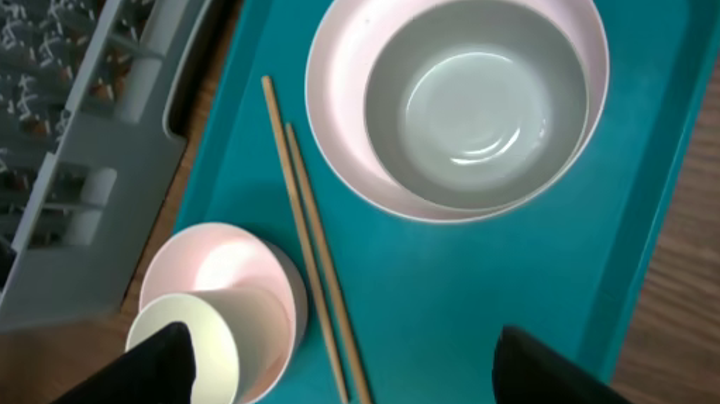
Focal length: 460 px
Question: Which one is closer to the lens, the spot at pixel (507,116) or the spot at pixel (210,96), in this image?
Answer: Looking at the spot at pixel (507,116) and the spot at pixel (210,96), what sits nearer the lens is the spot at pixel (507,116).

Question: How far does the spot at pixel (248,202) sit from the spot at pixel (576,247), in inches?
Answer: Measured point to point, the spot at pixel (576,247) and the spot at pixel (248,202) are 8.9 inches apart.

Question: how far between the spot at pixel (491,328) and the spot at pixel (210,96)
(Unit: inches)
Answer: Taking depth into account, the spot at pixel (491,328) and the spot at pixel (210,96) are 10.7 inches apart.

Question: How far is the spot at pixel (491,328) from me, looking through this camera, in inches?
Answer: The scene depth at the spot at pixel (491,328) is 11.6 inches.

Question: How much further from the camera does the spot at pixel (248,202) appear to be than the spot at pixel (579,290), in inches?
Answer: The additional distance from the camera to the spot at pixel (248,202), beyond the spot at pixel (579,290), is 2.5 inches.

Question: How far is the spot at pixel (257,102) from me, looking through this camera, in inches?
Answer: The distance between the lens and the spot at pixel (257,102) is 13.6 inches.

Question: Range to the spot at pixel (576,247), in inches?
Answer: Measured from the camera, the spot at pixel (576,247) is 11.1 inches away.

